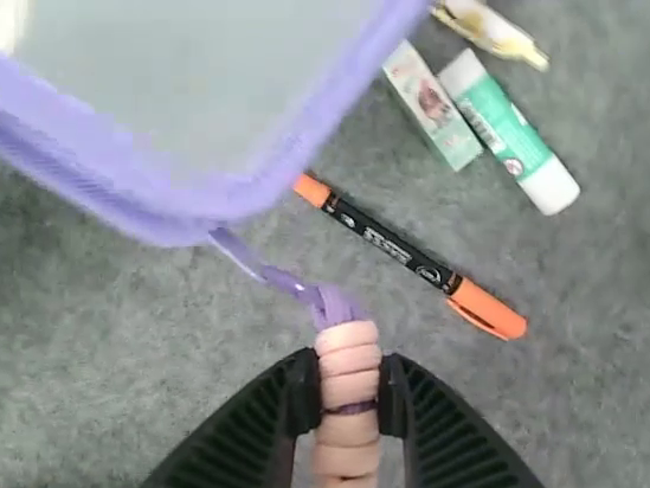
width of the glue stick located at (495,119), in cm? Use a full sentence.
The span of the glue stick located at (495,119) from edge to edge is 1.9 cm.
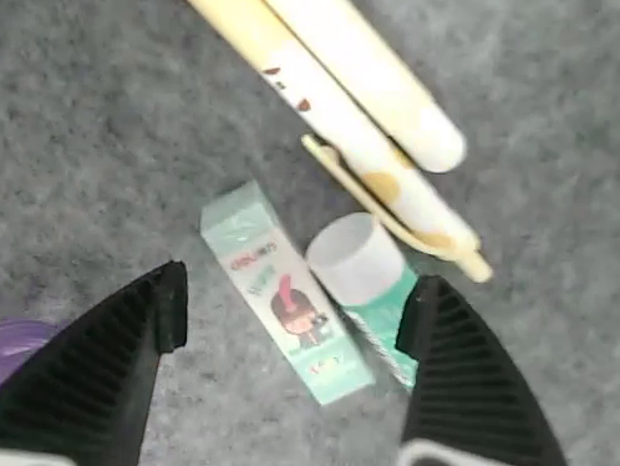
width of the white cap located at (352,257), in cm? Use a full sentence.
The span of the white cap located at (352,257) from edge to edge is 1.9 cm.
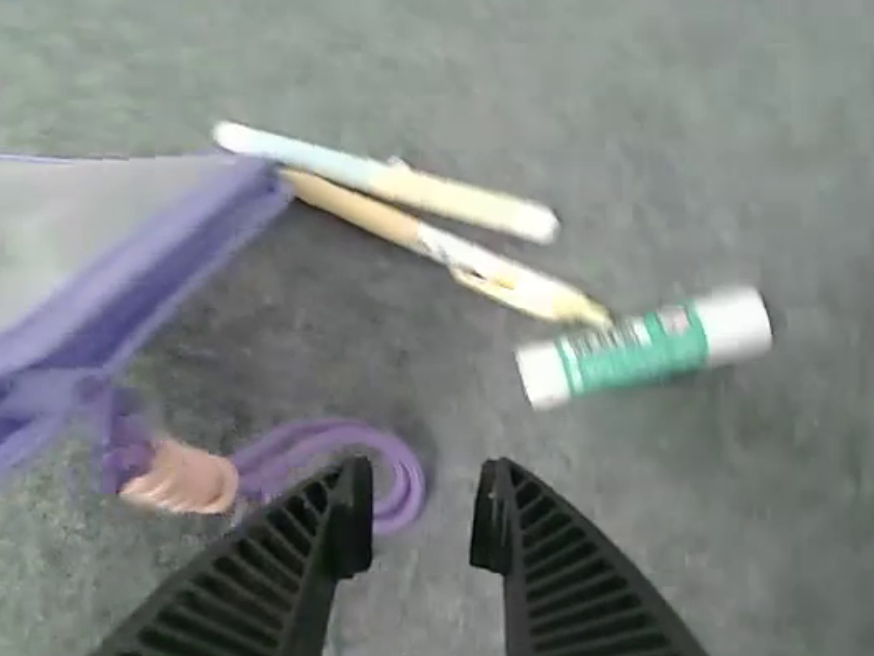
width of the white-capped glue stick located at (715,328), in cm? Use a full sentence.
The span of the white-capped glue stick located at (715,328) from edge to edge is 2.2 cm.
